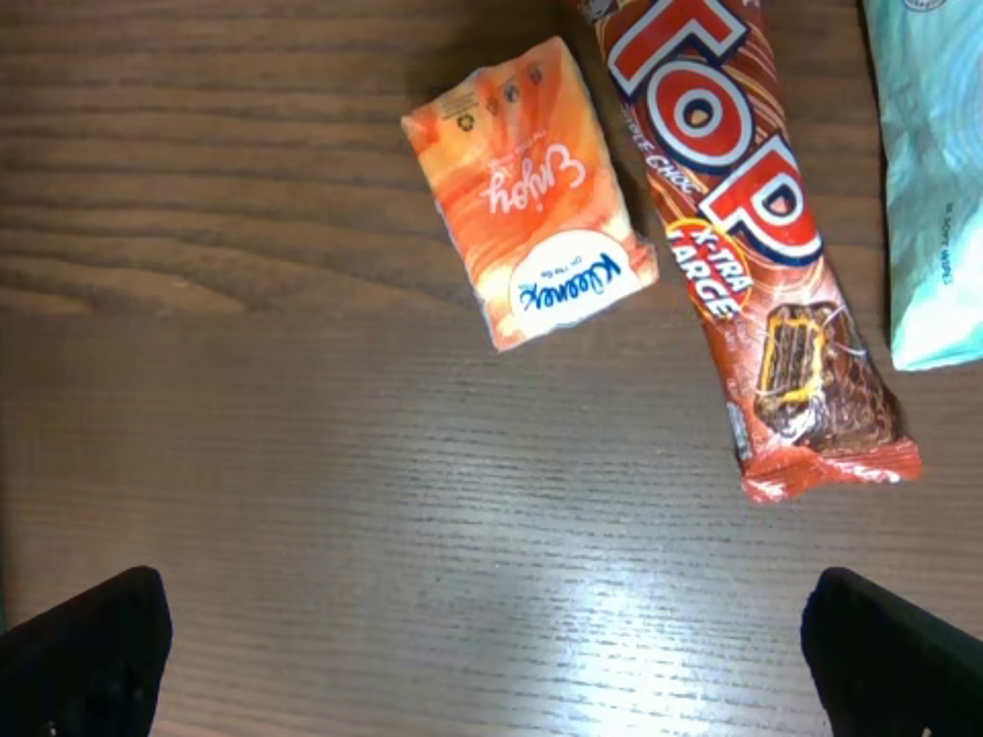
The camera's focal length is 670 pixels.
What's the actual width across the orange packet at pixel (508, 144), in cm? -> around 4.8 centimetres
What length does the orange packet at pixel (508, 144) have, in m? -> around 0.074 metres
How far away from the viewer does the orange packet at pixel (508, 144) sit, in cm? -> around 18.3 centimetres
